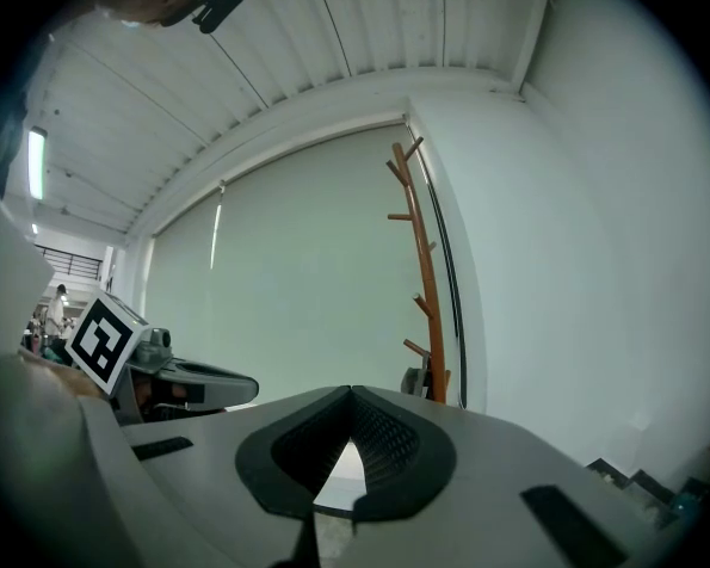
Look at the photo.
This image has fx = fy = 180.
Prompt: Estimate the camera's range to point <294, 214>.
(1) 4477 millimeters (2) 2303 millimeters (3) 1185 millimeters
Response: 3

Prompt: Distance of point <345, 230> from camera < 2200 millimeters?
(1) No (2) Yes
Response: 2

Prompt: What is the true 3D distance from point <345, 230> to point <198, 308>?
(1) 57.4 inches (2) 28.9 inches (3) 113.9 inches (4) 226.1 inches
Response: 1

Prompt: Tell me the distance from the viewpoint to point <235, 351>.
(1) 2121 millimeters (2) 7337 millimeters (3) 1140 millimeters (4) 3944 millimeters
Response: 3

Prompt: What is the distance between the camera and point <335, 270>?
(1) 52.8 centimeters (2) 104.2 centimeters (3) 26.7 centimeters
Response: 2

